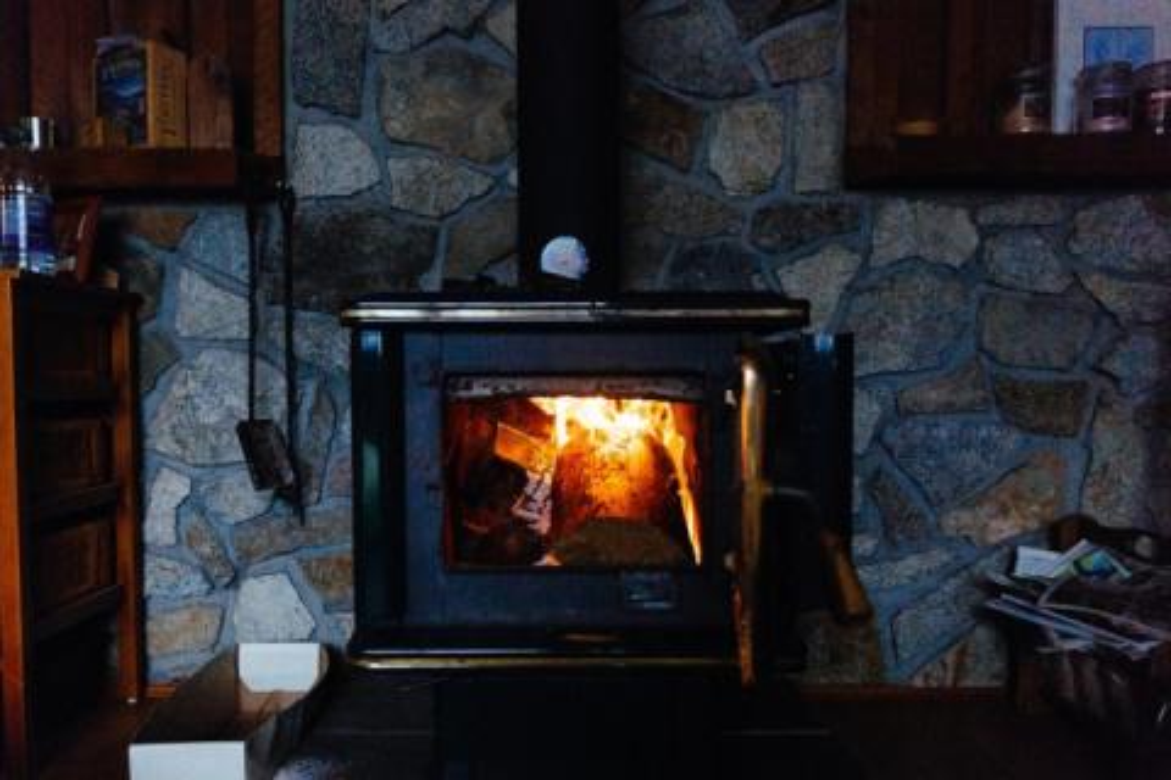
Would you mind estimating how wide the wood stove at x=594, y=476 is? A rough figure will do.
Looks like 0.6 meters.
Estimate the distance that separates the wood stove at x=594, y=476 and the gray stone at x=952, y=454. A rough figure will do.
Around 0.7 meters, point to point.
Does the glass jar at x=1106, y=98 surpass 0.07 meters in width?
yes
